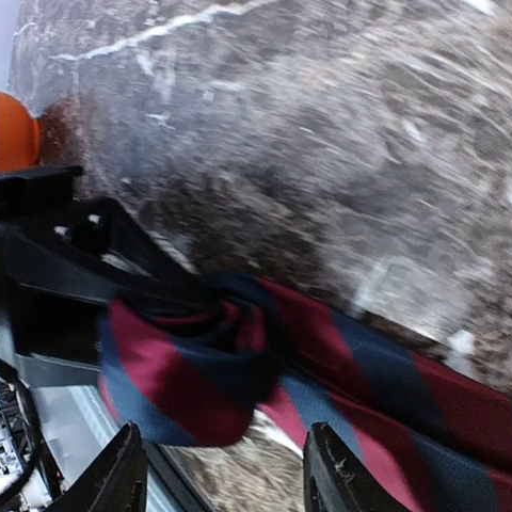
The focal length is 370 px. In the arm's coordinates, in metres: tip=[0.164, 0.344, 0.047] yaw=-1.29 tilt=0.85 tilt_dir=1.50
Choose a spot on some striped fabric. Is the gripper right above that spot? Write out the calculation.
Striped fabric: at (448, 445)
Where the gripper would land: (293, 399)
Error right in the image ≈ 0.053 m
Error up in the image ≈ 0.000 m
Image right, in the arm's axes = (cos(yaw), sin(yaw)) = (cos(-1.29), sin(-1.29)) = (0.277, -0.961)
Image up, in the arm's axes = (-sin(yaw), cos(yaw)) = (0.961, 0.277)
Move = error right × image right + error up × image up = 0.053 × (0.277, -0.961) + 0.000 × (0.961, 0.277) = (0.015, -0.051) m
Target = tip + move = (0.164, 0.344) + (0.015, -0.051) = (0.179, 0.293) m
Length of the move = √(0.015² + (-0.051)²) = 0.053 m
Lined up (within 0.02 m)? 0.053 ≥ 0.02, so no
